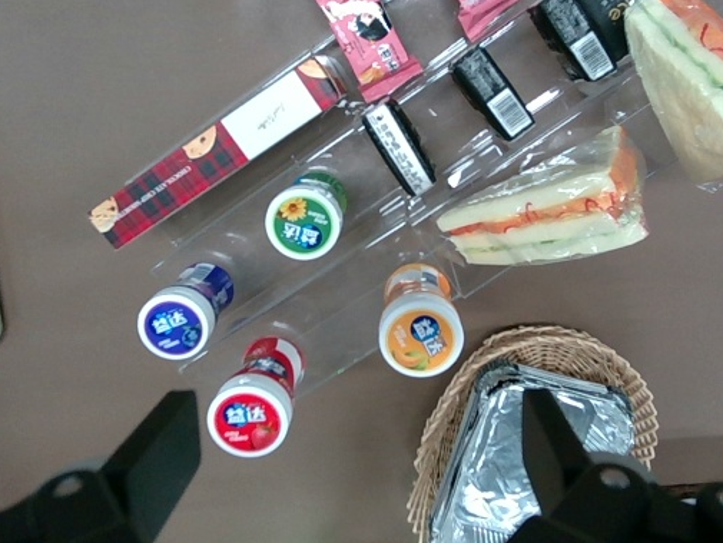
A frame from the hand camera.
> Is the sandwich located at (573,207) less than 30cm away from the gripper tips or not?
Yes.
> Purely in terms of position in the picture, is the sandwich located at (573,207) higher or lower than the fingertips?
Higher.
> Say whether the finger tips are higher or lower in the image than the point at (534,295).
Lower.
